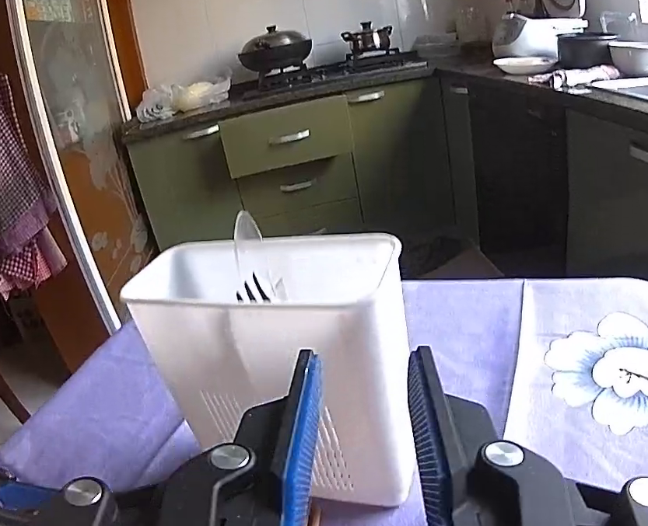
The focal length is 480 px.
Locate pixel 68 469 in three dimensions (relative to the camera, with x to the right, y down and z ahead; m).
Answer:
(-0.217, 0.173, 0.334)

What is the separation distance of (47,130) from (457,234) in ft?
5.369

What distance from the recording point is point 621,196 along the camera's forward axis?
83.3 centimetres

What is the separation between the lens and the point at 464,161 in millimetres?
1738

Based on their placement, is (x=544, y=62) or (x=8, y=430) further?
(x=8, y=430)

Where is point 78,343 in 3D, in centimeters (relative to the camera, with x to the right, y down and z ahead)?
(-84.4, 27.6, 148.2)

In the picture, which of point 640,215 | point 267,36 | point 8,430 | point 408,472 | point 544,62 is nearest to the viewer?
point 408,472

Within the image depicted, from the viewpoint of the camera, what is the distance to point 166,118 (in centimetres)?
182.3

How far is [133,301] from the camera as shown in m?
0.231

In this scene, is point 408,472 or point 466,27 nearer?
point 408,472

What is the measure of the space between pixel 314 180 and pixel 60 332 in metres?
1.121

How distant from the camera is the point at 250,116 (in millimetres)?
1659

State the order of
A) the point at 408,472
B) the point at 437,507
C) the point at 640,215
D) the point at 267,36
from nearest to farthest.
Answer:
1. the point at 437,507
2. the point at 408,472
3. the point at 640,215
4. the point at 267,36

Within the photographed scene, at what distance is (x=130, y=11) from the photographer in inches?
76.78

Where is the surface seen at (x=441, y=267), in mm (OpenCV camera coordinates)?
(477, 20, 1916)

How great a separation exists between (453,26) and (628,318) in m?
2.231

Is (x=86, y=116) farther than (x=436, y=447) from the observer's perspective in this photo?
Yes

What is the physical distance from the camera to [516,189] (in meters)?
1.343

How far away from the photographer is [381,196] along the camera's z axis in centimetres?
194.4

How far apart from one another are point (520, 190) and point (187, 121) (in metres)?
1.215

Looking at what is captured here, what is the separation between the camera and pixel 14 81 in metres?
1.078

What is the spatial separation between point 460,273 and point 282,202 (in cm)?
76.0

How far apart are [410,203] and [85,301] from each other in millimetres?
1314
